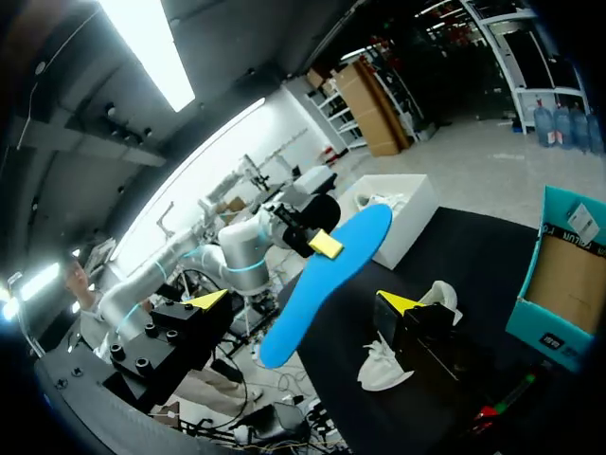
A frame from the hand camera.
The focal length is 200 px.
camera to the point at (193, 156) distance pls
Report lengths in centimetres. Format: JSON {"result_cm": 395.3}
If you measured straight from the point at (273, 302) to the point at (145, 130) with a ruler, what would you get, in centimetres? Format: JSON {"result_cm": 374.8}
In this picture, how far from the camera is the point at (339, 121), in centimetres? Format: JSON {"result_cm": 465.7}
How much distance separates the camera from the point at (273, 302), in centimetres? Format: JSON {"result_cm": 203.0}
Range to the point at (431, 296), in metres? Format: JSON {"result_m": 0.347}
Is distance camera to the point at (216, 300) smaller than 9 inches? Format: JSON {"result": true}
